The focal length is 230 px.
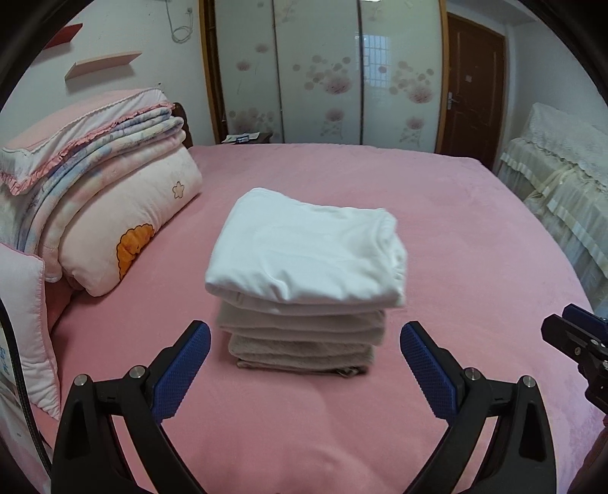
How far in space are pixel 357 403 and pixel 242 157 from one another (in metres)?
1.258

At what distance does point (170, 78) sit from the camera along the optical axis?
1.129 metres

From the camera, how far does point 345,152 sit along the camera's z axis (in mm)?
1159

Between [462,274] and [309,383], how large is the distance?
0.426 meters

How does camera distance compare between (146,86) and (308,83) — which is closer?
(146,86)

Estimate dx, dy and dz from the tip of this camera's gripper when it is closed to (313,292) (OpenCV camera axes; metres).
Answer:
(0.012, 0.001, 0.114)

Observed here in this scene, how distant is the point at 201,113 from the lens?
1646 millimetres

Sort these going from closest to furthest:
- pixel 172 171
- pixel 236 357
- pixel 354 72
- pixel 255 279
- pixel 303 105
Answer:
pixel 255 279 < pixel 236 357 < pixel 172 171 < pixel 354 72 < pixel 303 105

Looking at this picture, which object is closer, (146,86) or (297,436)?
(297,436)

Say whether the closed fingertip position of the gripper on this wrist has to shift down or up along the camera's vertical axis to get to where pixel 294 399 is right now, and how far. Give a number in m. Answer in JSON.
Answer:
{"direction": "down", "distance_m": 0.180}

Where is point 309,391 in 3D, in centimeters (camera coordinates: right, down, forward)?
(1.2, 20.6, 32.1)

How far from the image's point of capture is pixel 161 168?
1.990 feet

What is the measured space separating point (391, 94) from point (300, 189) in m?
1.468

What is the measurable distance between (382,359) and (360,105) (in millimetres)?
1940

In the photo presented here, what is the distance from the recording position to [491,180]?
2.900 feet

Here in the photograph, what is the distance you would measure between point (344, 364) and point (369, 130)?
6.417ft

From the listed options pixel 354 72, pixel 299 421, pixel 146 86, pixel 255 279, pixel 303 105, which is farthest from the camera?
pixel 303 105

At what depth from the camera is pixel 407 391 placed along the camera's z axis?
11.74 inches

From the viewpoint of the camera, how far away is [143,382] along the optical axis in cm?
6.1

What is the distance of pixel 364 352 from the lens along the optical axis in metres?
0.314

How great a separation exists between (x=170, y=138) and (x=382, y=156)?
1005 millimetres

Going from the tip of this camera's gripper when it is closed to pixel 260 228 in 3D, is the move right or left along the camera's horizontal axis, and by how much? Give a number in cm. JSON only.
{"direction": "left", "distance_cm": 5.7}

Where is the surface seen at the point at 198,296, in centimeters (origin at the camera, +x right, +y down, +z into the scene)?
(-22.5, 8.3, 46.7)

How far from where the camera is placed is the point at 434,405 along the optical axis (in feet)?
0.227

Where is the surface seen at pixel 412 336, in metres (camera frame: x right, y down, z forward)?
(0.052, 0.037, 0.097)

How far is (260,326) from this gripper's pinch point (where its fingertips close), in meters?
0.174
